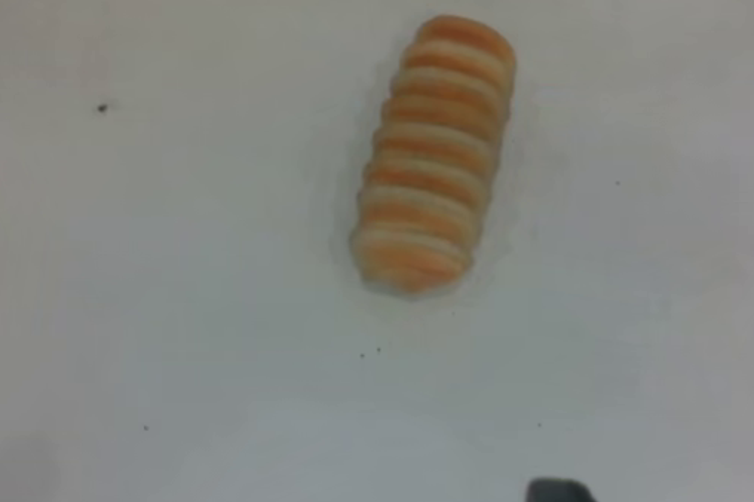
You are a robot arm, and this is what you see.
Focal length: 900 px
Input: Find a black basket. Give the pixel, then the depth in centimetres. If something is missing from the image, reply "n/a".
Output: n/a
